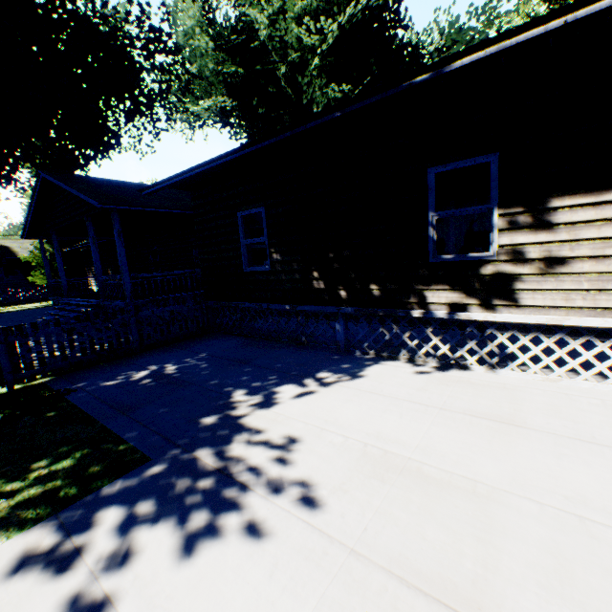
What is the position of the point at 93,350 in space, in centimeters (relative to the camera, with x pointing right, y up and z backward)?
(-518, -108, -746)

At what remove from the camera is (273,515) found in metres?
2.70

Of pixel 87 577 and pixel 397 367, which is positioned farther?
pixel 397 367

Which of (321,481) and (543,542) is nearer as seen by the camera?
(543,542)

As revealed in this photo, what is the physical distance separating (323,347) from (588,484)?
5.13m

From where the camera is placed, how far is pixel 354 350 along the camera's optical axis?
6.88 m

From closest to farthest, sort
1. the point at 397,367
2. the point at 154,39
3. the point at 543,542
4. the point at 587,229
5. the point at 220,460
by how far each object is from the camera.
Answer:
the point at 543,542
the point at 220,460
the point at 587,229
the point at 397,367
the point at 154,39

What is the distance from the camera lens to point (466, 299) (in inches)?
206

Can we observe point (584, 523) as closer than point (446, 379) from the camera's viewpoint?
Yes

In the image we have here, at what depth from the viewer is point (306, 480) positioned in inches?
122

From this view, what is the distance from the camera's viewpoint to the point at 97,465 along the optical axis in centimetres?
361

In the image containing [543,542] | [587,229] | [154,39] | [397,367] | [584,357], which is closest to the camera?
[543,542]

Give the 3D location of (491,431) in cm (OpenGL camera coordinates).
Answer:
(222, -150, -365)

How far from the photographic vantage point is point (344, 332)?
6934 millimetres

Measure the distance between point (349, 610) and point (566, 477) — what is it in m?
2.38

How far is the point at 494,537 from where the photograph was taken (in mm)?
2338

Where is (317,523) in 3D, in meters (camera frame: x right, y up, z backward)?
(0.10, -1.84, -2.59)

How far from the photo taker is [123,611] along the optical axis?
6.67ft

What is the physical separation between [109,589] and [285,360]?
4.80 meters

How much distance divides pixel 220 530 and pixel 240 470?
0.73 meters

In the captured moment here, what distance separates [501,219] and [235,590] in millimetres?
5495

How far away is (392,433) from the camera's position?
12.4 ft

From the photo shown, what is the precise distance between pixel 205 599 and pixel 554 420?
13.6 ft
